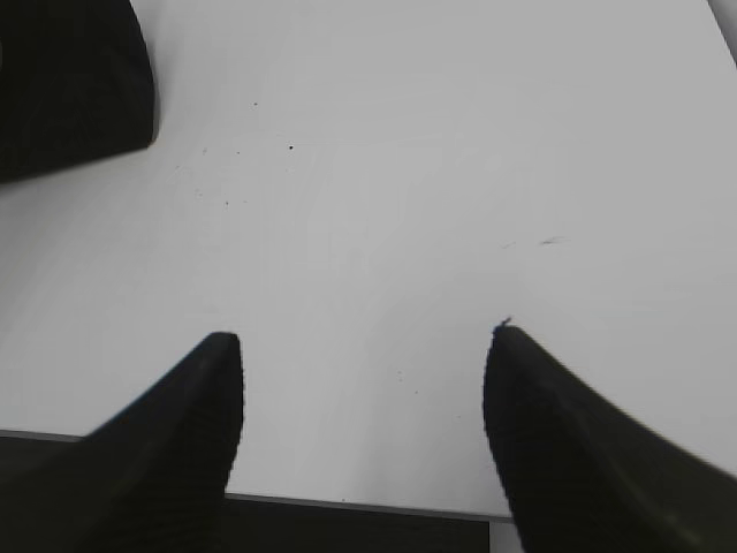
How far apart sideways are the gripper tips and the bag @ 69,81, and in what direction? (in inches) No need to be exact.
8 in left.

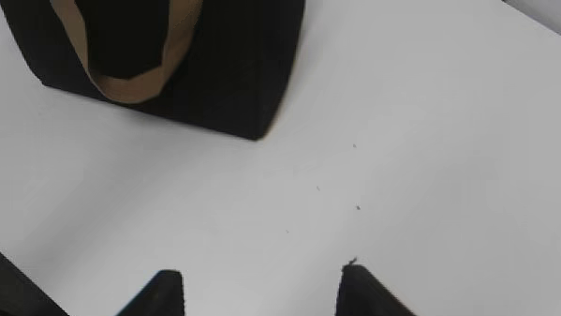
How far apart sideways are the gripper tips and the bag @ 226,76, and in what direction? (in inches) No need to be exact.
1 in left.

